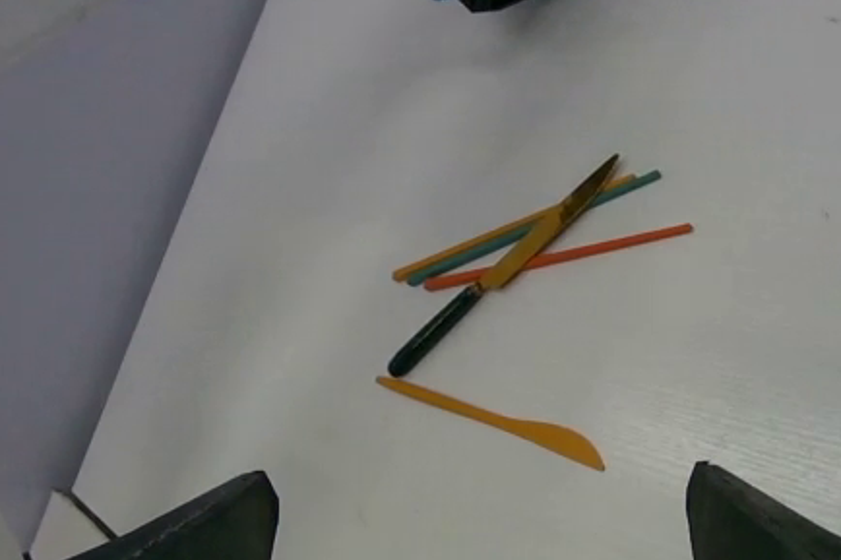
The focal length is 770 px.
Question: To make the centring error on the orange utensil at (553, 436) worse, should the camera be rotated left or right?
Options: left | right
Answer: left

Question: For the longest reach from an image edge to the gold-bladed knife at (574, 204), should the arm enter from the right or left edge?
Options: left | right
Answer: left

